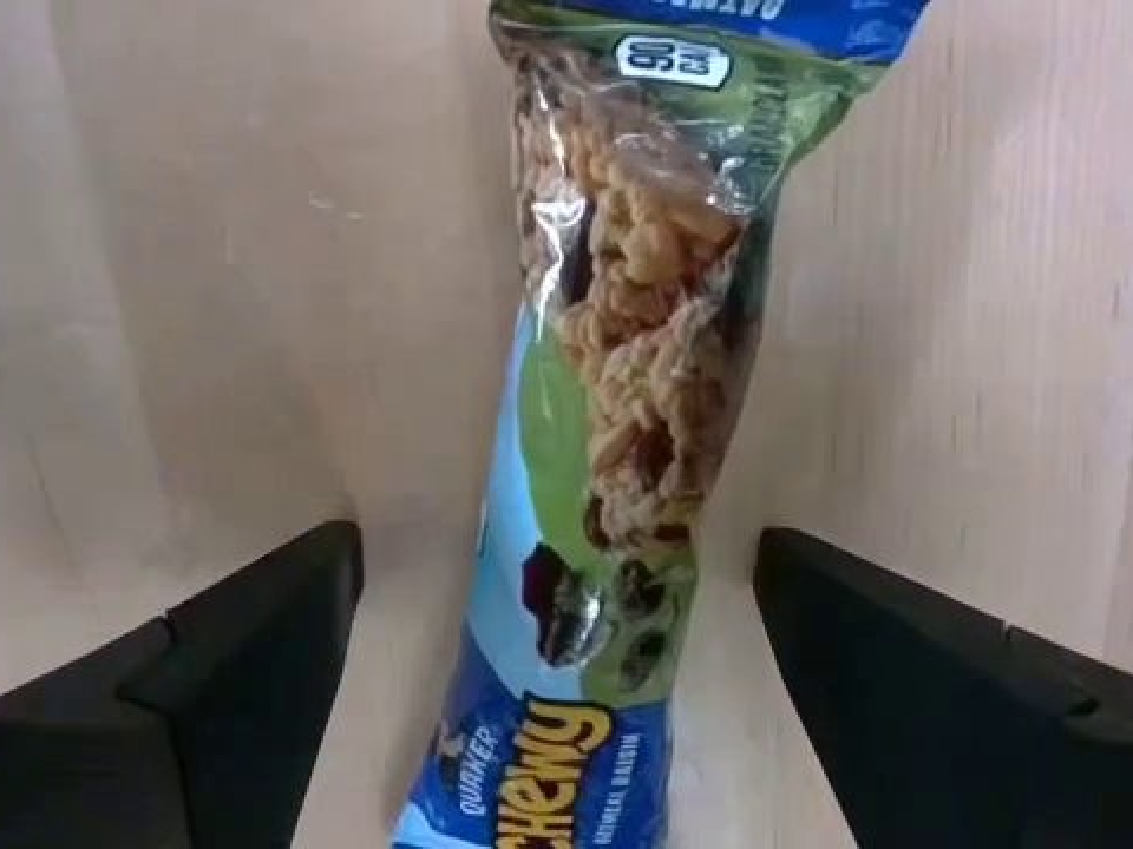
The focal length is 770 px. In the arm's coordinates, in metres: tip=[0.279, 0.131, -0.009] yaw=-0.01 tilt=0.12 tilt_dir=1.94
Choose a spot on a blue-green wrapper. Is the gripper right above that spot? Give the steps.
Blue-green wrapper: at (629, 449)
Going straight down, the gripper lands at: (574, 563)
Error right in the image ≈ 0.005 m
Error up in the image ≈ 0.022 m
Image right, in the arm's axes = (cos(yaw), sin(yaw)) = (cos(-0.01), sin(-0.01)) = (1.000, -0.010)
Image up, in the arm's axes = (-sin(yaw), cos(yaw)) = (0.010, 1.000)
Move = error right × image right + error up × image up = 0.005 × (1.000, -0.010) + 0.022 × (0.010, 1.000) = (0.005, 0.022) m
New position = tip + move = (0.279, 0.131) + (0.005, 0.022) = (0.284, 0.153) m
Distance to move = √(0.005² + 0.022²) = 0.023 m
Lined up (within 0.02 m)? 0.023 ≥ 0.02, so no
